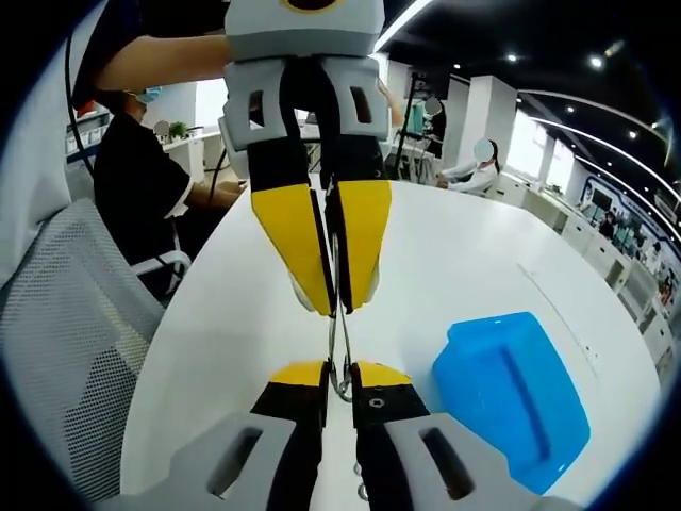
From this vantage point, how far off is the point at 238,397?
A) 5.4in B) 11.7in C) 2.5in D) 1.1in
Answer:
A
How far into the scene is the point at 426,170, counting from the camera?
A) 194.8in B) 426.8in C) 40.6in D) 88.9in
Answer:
D
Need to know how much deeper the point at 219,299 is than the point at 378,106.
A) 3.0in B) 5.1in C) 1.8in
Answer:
B
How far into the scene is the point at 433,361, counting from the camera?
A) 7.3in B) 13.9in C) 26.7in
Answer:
A
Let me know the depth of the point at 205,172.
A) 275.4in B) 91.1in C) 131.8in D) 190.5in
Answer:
C
